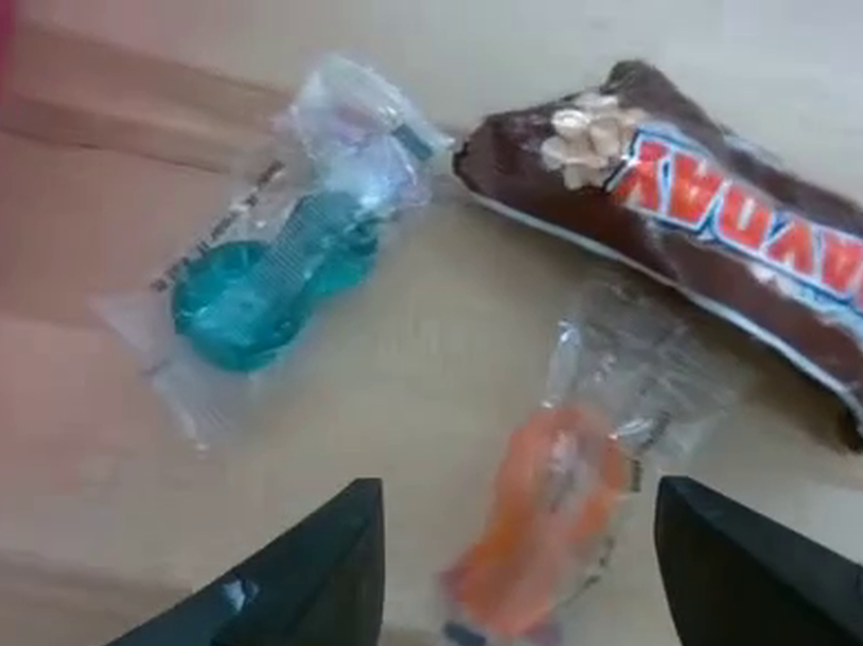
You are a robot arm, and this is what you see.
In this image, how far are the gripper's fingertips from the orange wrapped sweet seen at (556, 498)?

The fingertips are 38 mm from the orange wrapped sweet seen at (556, 498).

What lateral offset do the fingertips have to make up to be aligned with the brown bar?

I'd say 32 mm right.

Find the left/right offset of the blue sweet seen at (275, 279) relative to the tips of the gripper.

Approximately 48 mm left.

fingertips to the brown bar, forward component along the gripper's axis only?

About 31 mm, forward only.

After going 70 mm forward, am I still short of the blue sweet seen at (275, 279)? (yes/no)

no

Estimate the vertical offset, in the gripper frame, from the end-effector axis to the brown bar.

Go 38 mm up.

